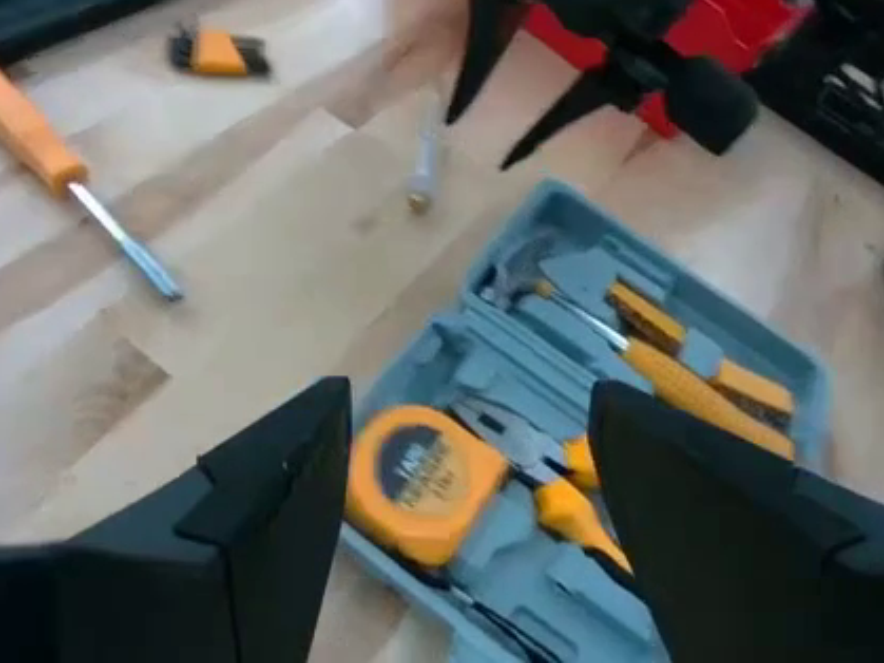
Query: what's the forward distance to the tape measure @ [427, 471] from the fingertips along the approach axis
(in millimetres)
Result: about 143 millimetres
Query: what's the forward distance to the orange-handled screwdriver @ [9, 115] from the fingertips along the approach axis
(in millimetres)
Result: about 242 millimetres
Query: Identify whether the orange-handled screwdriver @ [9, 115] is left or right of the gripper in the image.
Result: left
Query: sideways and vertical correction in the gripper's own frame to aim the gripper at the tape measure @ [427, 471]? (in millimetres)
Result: left: 8 millimetres and down: 112 millimetres
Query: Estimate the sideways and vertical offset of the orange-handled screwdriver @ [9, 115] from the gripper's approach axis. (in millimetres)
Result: left: 212 millimetres and up: 22 millimetres
